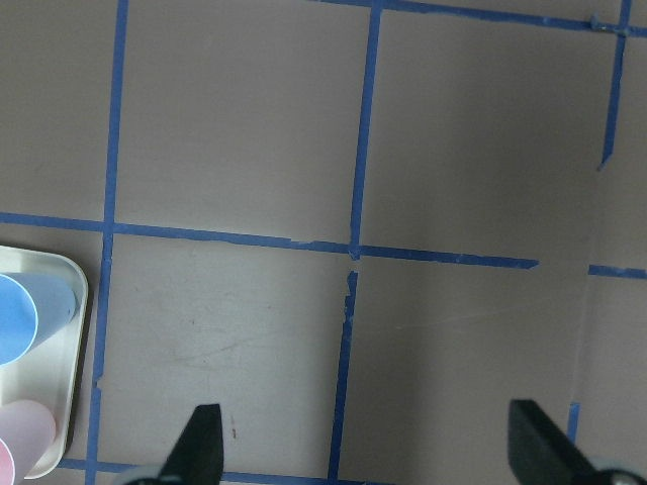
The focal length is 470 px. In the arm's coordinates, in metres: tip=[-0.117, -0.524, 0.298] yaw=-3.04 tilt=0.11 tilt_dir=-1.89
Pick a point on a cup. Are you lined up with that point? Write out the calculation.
Cup: at (36, 302)
Spot straight below the gripper: (328, 299)
Gap right in the image ~ -0.237 m
Gap up in the image ~ 0.015 m
Image right, in the arm's axes = (cos(yaw), sin(yaw)) = (cos(-3.04), sin(-3.04)) = (-0.995, -0.101)
Image up, in the arm's axes = (-sin(yaw), cos(yaw)) = (0.101, -0.995)
Move = gap right * image right + gap up * image up = -0.237 * (-0.995, -0.101) + 0.015 * (0.101, -0.995) = (0.237, 0.009) m
New position = tip + move = (-0.117, -0.524) + (0.237, 0.009) = (0.120, -0.515) m
Distance to move = sqrt(0.237**2 + 0.009**2) = 0.237 m
Lined up (within 0.02 m)? 0.237 >= 0.02, so no
